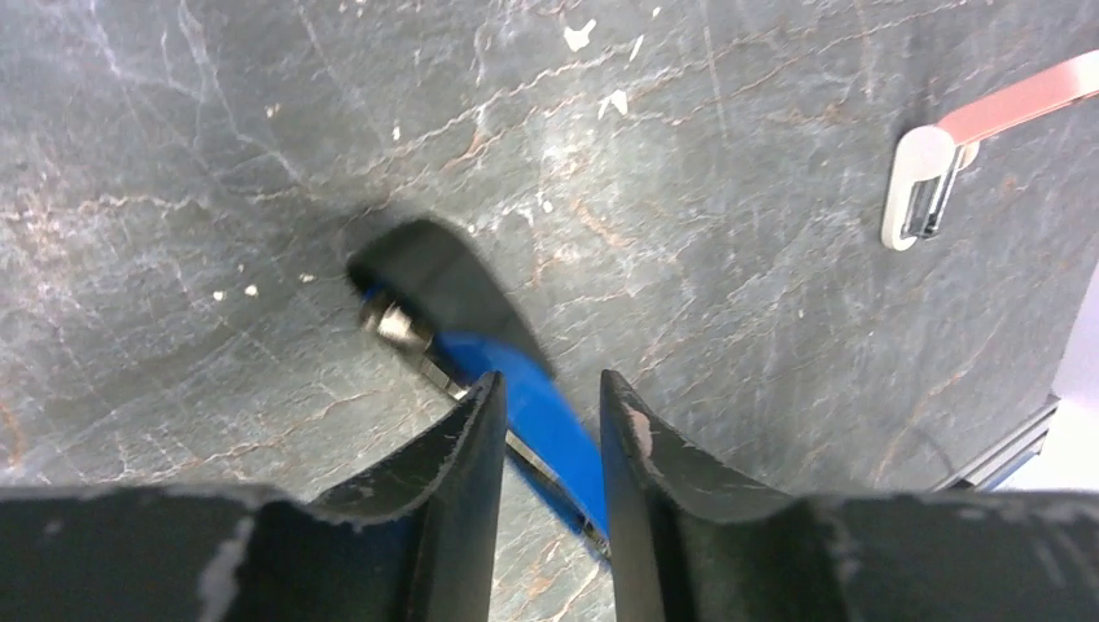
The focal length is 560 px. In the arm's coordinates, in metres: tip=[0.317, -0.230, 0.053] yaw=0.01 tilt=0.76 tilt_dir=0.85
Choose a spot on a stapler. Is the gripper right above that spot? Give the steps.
Stapler: at (441, 311)
Going straight down, the gripper lands at: (506, 350)
Error right in the image ≈ -0.019 m
Error up in the image ≈ 0.016 m
Image right, in the arm's axes = (cos(yaw), sin(yaw)) = (cos(0.01), sin(0.01)) = (1.000, 0.010)
Image up, in the arm's axes = (-sin(yaw), cos(yaw)) = (-0.010, 1.000)
Move = error right × image right + error up × image up = -0.019 × (1.000, 0.010) + 0.016 × (-0.010, 1.000) = (-0.019, 0.016) m
Goal = tip + move = (0.317, -0.230) + (-0.019, 0.016) = (0.298, -0.214) m
Distance to move = √((-0.019)² + 0.016²) = 0.025 m
Lined up (within 0.02 m)? 0.025 ≥ 0.02, so no
